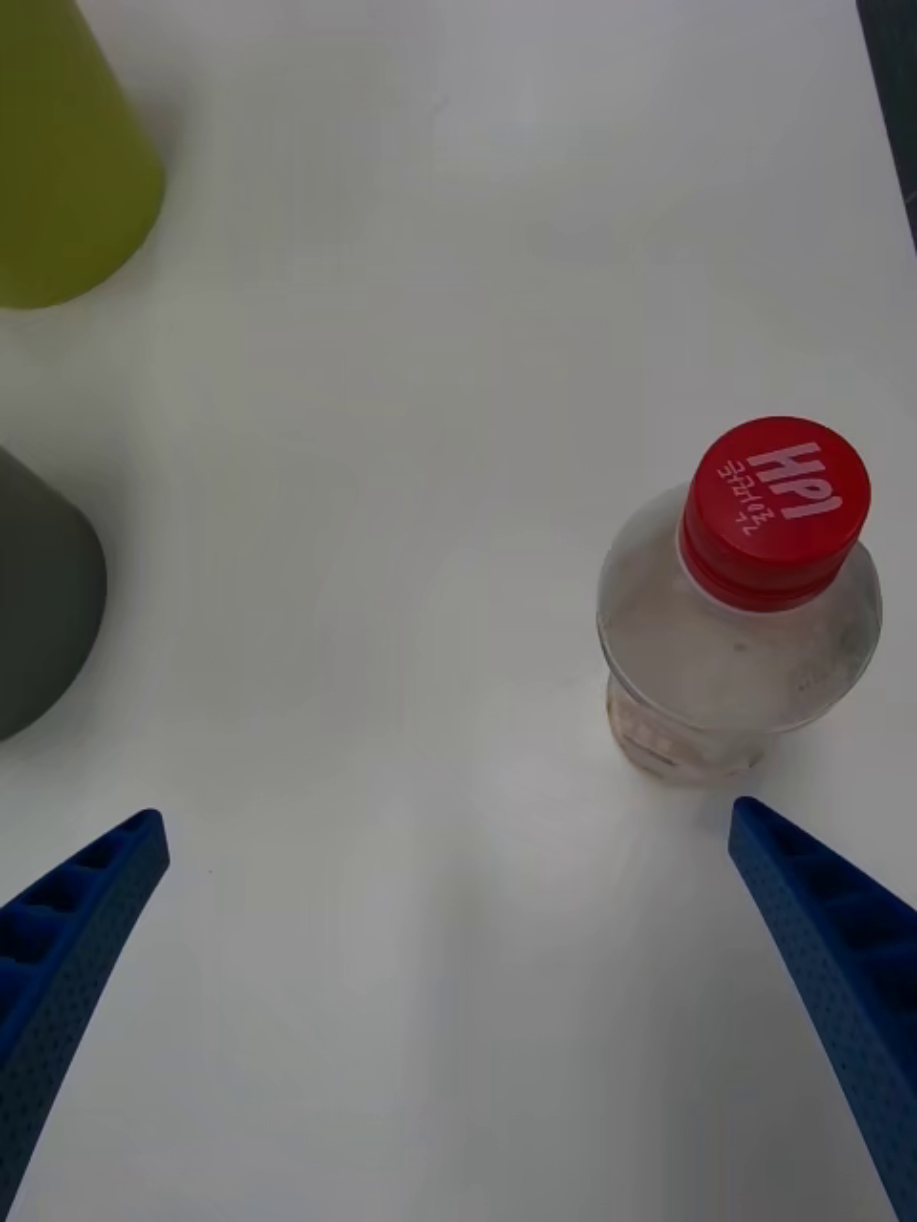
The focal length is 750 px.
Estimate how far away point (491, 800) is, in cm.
33.4
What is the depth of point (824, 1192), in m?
0.268
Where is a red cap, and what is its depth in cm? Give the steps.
Location: (778, 510)
Edges: (726, 605), (817, 424)
Apparent size = sqrt((817 - 726)^2 + (605 - 424)^2) = 203 px
Physical size ≈ 3.6 cm
Distance from the camera = focal length * physical size / apparent size = 750 * 3.6 / 203 = 13.3 cm
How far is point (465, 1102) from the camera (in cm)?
30.1
